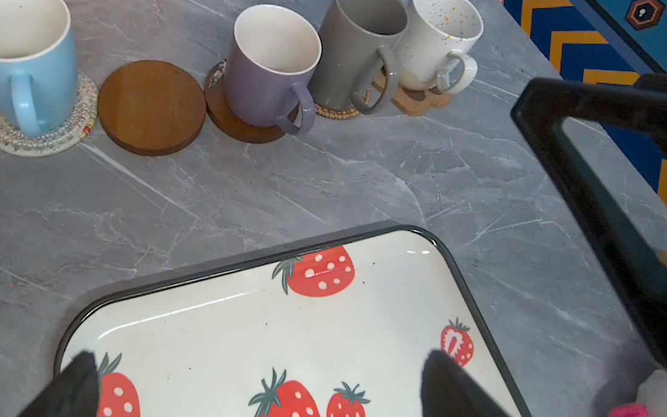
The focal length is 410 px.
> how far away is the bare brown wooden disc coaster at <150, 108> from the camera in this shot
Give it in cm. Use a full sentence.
The estimated depth of the bare brown wooden disc coaster at <150, 108> from the camera is 38.4 cm.
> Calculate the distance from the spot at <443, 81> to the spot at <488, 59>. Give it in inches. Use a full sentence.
The actual distance between the spot at <443, 81> and the spot at <488, 59> is close to 7.8 in.
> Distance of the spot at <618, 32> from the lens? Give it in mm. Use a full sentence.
From the lens, the spot at <618, 32> is about 682 mm away.
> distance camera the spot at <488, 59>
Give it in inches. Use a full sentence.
The spot at <488, 59> appears at a camera distance of 25.6 in.
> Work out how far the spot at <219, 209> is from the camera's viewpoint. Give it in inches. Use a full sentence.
Relative to the camera, the spot at <219, 209> sits at a depth of 15.1 in.
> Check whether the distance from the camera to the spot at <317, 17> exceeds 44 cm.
yes
